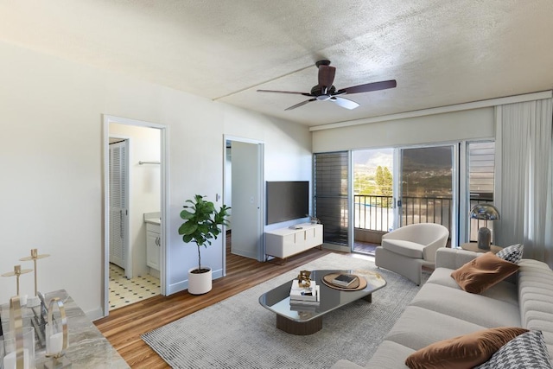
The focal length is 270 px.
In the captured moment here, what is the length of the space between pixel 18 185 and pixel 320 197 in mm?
4936

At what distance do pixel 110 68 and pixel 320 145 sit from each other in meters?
4.21

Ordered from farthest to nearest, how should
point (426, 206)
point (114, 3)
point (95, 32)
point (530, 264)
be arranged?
point (426, 206)
point (530, 264)
point (95, 32)
point (114, 3)

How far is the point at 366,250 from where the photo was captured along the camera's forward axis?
5660mm

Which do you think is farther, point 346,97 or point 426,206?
point 426,206

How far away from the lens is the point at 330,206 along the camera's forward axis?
19.5 ft

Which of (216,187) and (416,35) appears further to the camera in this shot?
(216,187)

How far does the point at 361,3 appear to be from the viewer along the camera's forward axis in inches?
70.1

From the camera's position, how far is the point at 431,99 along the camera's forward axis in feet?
13.2

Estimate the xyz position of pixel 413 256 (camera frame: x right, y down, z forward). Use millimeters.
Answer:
(1924, 1007, 3818)

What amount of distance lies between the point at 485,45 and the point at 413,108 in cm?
221

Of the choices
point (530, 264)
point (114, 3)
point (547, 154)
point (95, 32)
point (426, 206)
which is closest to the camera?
point (114, 3)

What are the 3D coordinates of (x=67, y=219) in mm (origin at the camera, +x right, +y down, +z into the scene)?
(-2063, 350, 2688)

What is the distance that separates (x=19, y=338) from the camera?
40.9 inches

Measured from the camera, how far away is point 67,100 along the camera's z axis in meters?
2.68

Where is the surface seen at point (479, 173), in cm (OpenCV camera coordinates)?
(319, -18, 426)

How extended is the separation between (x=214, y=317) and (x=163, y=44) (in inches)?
106

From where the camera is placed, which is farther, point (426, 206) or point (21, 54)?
point (426, 206)

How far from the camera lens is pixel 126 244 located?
403cm

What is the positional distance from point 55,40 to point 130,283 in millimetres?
3044

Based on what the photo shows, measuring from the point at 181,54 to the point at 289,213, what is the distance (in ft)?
11.7

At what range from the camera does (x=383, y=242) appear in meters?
4.29

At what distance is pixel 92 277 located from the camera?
285cm
